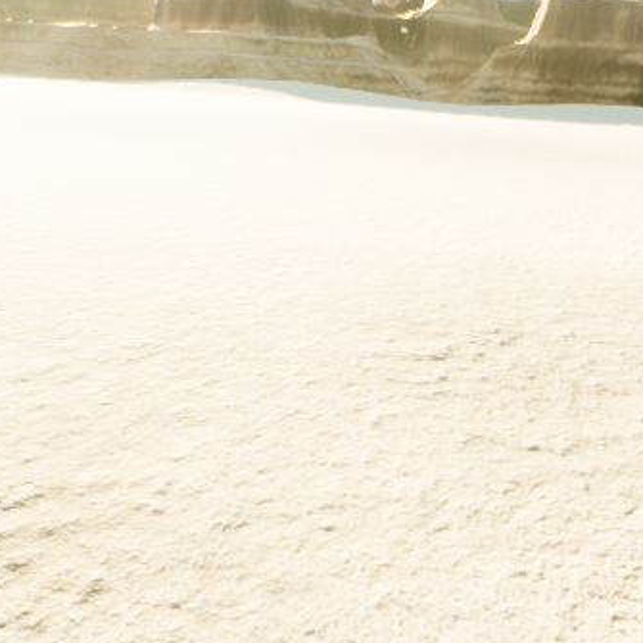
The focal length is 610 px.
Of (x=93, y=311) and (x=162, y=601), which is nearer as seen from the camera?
(x=162, y=601)

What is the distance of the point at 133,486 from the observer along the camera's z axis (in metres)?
3.83

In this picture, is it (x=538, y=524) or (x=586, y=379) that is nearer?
(x=538, y=524)

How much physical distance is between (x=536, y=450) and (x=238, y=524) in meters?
2.28

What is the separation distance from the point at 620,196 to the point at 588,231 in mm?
5496

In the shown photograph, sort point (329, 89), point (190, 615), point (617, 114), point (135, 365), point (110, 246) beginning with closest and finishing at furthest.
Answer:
point (190, 615), point (135, 365), point (110, 246), point (617, 114), point (329, 89)

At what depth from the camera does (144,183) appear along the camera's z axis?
1364 centimetres

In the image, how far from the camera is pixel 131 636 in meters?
2.86

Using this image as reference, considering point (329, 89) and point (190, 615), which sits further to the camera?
point (329, 89)

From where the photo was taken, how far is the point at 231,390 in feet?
16.6

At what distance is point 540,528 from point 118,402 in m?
3.09

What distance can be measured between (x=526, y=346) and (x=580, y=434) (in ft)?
5.48

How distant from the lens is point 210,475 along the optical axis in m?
4.00

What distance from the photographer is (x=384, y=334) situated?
252 inches

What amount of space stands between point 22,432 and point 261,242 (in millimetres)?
5717

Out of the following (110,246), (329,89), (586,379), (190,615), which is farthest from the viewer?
(329,89)

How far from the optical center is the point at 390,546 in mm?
3548

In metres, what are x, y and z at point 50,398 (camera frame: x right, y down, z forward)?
(-2.10, 0.58, 4.71)

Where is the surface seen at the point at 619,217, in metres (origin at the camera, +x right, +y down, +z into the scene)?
(6.46, -2.30, 13.53)

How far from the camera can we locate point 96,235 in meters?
9.23

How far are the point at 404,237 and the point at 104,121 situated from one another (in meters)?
22.5

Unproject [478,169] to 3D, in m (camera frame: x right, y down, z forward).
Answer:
(5.09, -4.99, 19.92)

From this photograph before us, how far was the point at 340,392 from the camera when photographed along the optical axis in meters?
5.17
